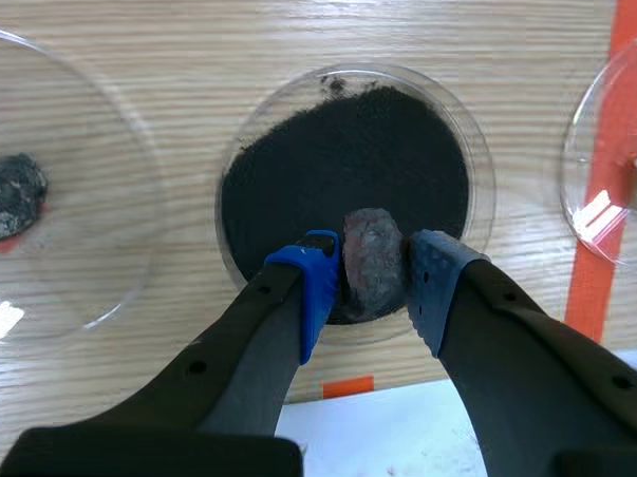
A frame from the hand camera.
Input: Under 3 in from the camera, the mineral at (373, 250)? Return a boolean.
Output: False
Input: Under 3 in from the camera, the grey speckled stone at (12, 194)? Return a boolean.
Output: False
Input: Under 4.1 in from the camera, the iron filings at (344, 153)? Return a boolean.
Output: False
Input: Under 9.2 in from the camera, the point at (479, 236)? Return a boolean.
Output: True
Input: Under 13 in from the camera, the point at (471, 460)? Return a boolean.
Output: True
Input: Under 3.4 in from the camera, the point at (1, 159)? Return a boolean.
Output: False
